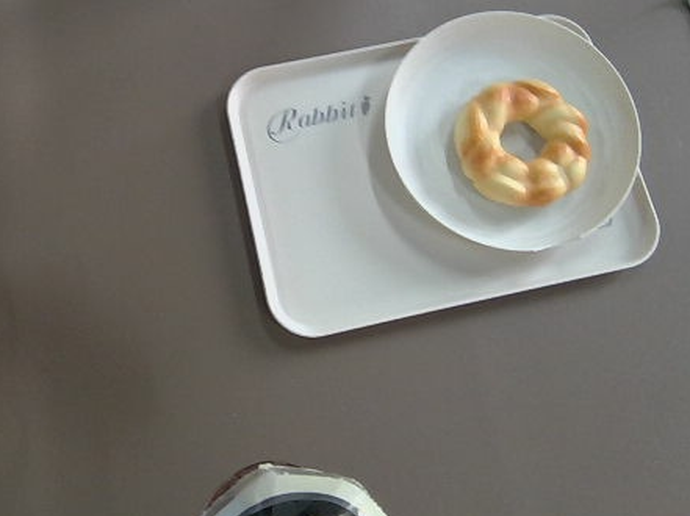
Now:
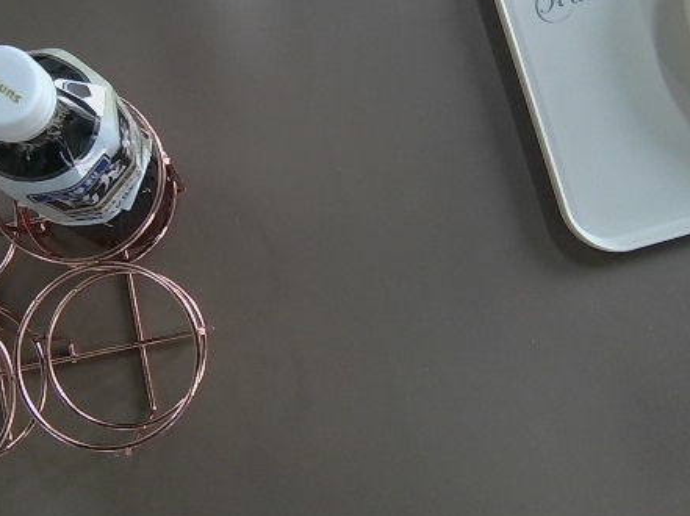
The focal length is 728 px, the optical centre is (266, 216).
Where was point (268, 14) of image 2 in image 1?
[38, 127]
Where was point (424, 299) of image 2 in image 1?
[144, 374]
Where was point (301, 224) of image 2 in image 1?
[43, 304]
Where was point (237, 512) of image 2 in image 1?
out of view
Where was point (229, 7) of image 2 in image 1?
[6, 120]
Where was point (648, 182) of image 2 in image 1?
[352, 279]
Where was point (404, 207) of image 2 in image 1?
[136, 293]
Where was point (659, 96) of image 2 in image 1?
[368, 206]
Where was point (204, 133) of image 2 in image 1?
out of view
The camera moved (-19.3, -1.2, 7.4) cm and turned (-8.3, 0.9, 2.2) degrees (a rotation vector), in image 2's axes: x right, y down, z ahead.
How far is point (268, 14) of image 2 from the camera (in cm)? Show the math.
Match in image 1: (38, 127)
Lens distortion: small
Corrected for the turn = (38, 127) rotated by (8.3, -0.9, -2.2) degrees = (13, 26)
Shift in x = 13 - 268 = -255 px
Pixels from centre = 13 - 266 = -253 px
Depth = (focal length · move right - pixels from centre · move ahead) / shift = (728 · (-19.3) - (-253) · 7.4) / (-255) = (-14050.4 - (-1872.2)) / (-255) = -12178.2 / (-255) = 47.8 cm
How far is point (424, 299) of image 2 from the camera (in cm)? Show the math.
Match in image 1: (144, 374)
Lens distortion: small
Corrected for the turn = (144, 374) rotated by (8.3, -0.9, -2.2) degrees = (139, 271)
Shift in x = 139 - 424 = -285 px
Pixels from centre = 139 - 266 = -127 px
Depth = (focal length · move right - pixels from centre · move ahead) / shift = (728 · (-19.3) - (-127) · 7.4) / (-285) = (-14050.4 - (-939.8)) / (-285) = -13110.6 / (-285) = 46.0 cm
